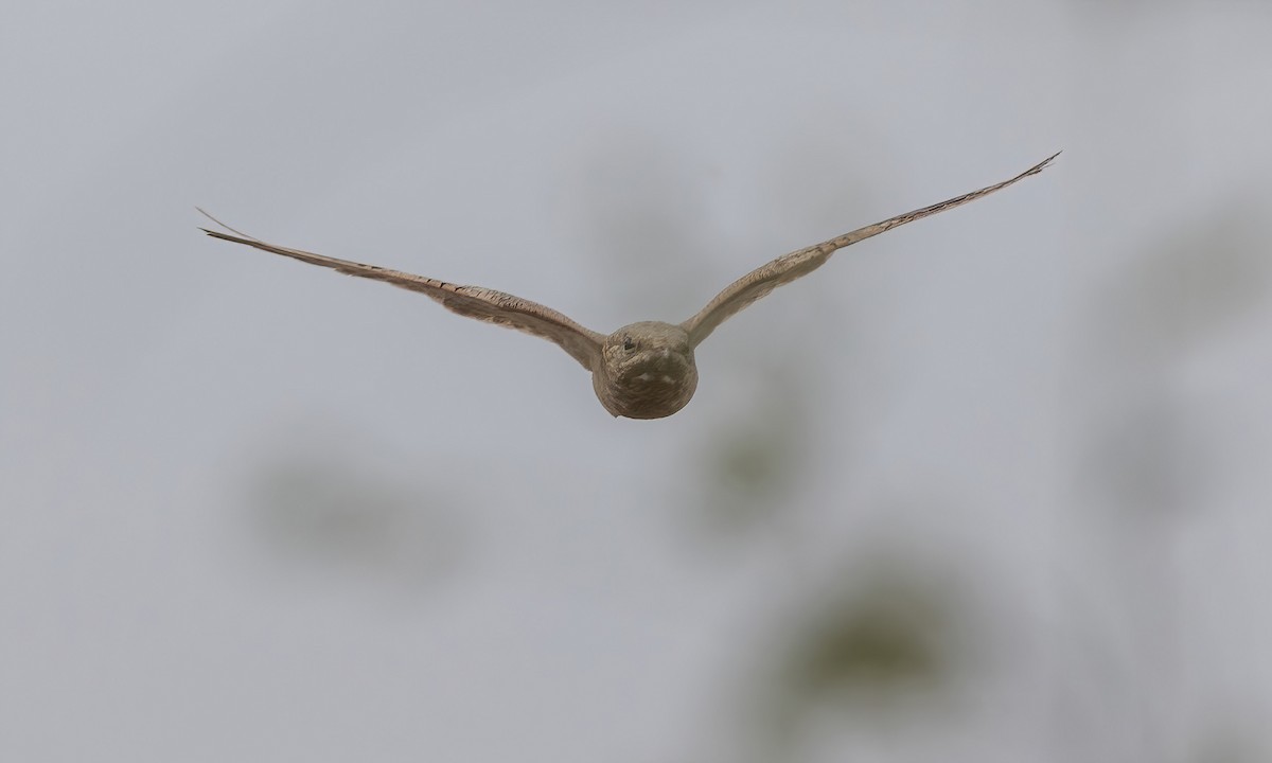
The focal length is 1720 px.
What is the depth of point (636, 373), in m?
1.04
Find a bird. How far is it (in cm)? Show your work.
Pixel: (634, 349)
Opposite edges: (208, 234), (1054, 158)
Size in the image = √((1054 - 208)² + (234 - 158)²) = 849 px
Physical size ≈ 53.0 cm
Distance from the camera = focal length · physical size / size in the image = 1720 · 53.0 / 849 = 107.4 cm
